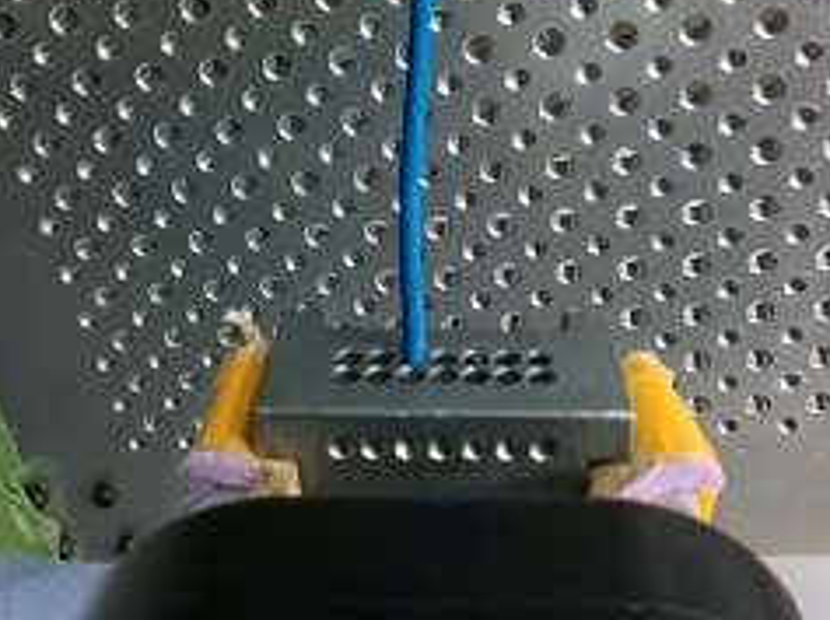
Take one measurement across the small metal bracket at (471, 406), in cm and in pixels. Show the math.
True size ~ 3.9 cm
Edge pixels: (260, 404), (628, 409)
Apparent size = sqrt((628 - 260)**2 + (409 - 404)**2) = 368 px
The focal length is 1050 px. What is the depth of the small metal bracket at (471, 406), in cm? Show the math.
Distance from the camera = focal length * true size / apparent size = 1050 * 3.9 / 368 = 11.1 cm
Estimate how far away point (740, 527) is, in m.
0.40
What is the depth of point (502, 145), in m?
0.32
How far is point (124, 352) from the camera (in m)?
0.38
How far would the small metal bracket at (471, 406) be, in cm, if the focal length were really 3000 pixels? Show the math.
Distance from the camera = focal length * true size / apparent size = 3000 * 3.9 / 368 = 31.8 cm
